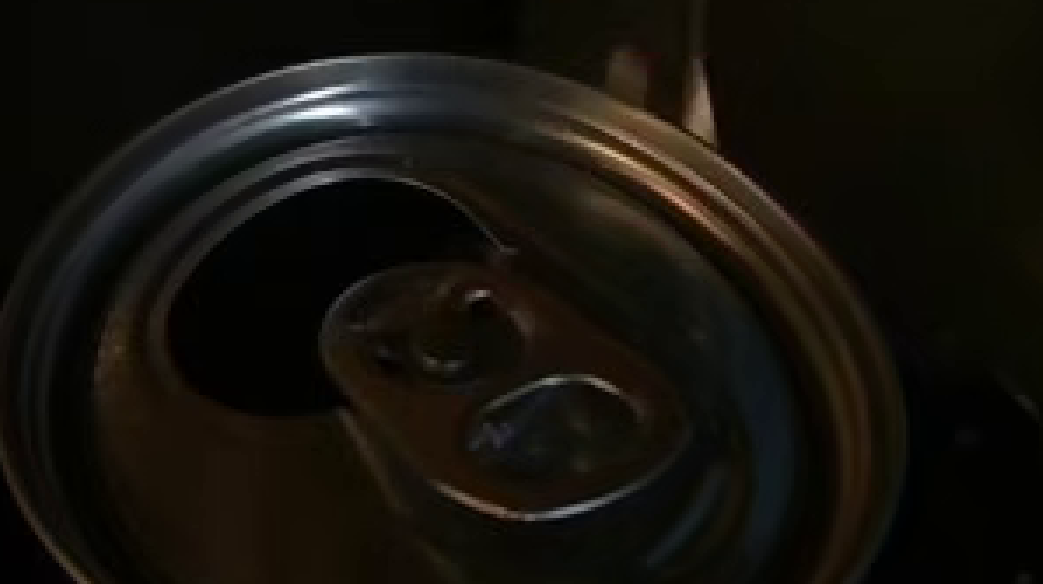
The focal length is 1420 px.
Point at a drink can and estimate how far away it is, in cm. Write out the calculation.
Pixel: (449, 424)
Endpoints: (36, 533), (883, 533)
Size in the image = 883 - 36 = 847 px
Physical size ~ 4.3 cm
Depth = focal length * physical size / size in the image = 1420 * 4.3 / 847 = 7.2 cm
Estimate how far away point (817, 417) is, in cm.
7.7
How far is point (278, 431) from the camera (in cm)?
7.8
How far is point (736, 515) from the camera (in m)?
0.073
